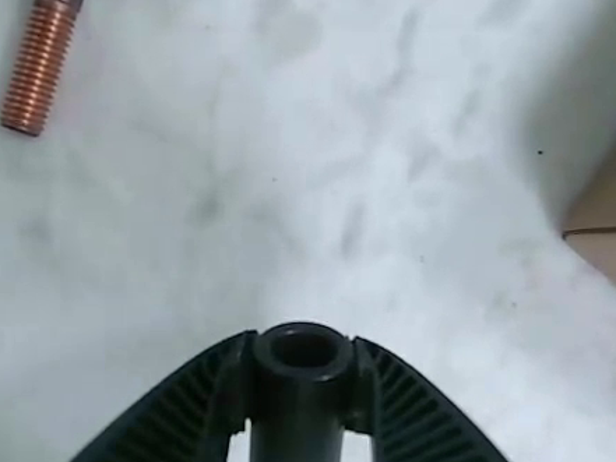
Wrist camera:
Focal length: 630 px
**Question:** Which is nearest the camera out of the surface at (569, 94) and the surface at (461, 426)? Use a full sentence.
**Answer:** In the comparison between the surface at (569, 94) and the surface at (461, 426), the closer to the camera is the surface at (461, 426).

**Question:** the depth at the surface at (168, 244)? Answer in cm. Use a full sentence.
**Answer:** The z-distance from the camera to the surface at (168, 244) is 15.1 centimeters.

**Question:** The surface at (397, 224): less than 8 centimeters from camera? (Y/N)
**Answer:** N

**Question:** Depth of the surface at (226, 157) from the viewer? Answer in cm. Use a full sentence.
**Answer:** Measured from the camera, the surface at (226, 157) is 15.4 centimeters away.

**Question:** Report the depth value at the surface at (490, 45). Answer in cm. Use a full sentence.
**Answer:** The surface at (490, 45) appears at a camera distance of 16.5 centimeters.

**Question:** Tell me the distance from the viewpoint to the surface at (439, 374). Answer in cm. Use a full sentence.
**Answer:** The depth of the surface at (439, 374) is 16.0 centimeters.

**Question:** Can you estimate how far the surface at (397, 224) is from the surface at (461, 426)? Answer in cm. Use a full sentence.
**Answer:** The distance from the surface at (461, 426) to the surface at (397, 224) is 6.8 centimeters.

